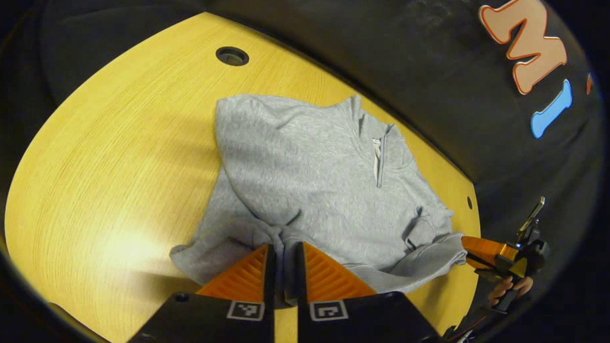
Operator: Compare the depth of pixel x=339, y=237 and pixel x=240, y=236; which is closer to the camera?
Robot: pixel x=240, y=236
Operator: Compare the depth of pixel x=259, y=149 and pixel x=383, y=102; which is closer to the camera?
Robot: pixel x=259, y=149
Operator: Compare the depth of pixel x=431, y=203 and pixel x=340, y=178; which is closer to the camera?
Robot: pixel x=340, y=178
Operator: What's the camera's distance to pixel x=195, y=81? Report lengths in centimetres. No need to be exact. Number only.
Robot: 21
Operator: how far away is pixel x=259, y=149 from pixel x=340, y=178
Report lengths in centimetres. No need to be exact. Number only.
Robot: 11
